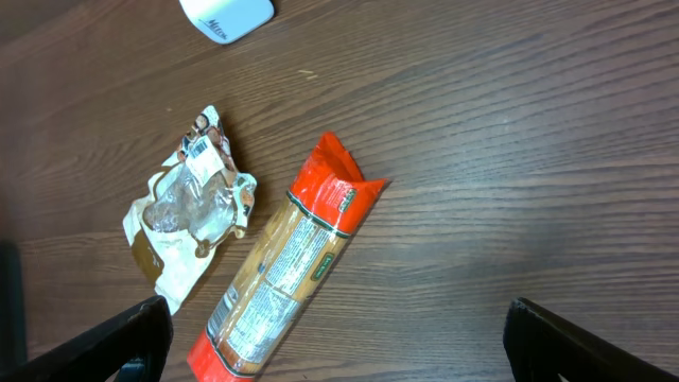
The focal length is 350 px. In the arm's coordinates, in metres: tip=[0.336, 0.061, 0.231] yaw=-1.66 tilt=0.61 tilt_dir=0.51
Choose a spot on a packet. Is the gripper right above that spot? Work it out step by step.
Packet: at (194, 208)
Going straight down, the gripper lands at: (434, 244)
Gap right in the picture ≈ -0.267 m
Gap up in the picture ≈ 0.033 m
Picture right, in the arm's axes = (cos(yaw), sin(yaw)) = (cos(-1.66), sin(-1.66)) = (-0.089, -0.996)
Picture up, in the arm's axes = (-sin(yaw), cos(yaw)) = (0.996, -0.089)
Move = gap right × picture right + gap up × picture up = -0.267 × (-0.089, -0.996) + 0.033 × (0.996, -0.089) = (0.057, 0.263) m
Goal = tip + move = (0.336, 0.061) + (0.057, 0.263) = (0.393, 0.324) m
Distance to move = √(0.057² + 0.263²) = 0.269 m
Lined up (within 0.02 m)? 0.269 ≥ 0.02, so no
